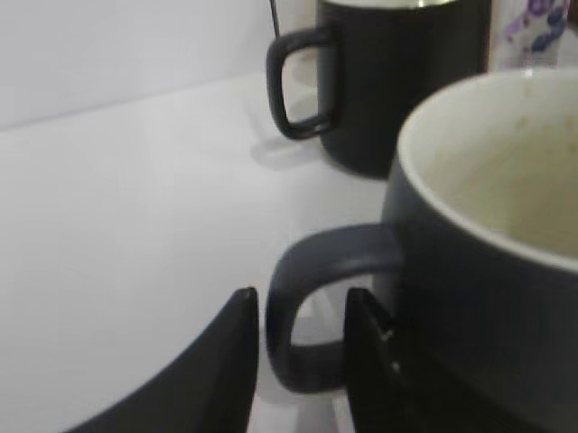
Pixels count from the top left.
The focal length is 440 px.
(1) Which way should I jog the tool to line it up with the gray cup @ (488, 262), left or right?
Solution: Hmm, right.
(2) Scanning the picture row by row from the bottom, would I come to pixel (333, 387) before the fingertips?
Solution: Yes.
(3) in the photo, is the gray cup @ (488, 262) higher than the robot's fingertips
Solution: Yes.
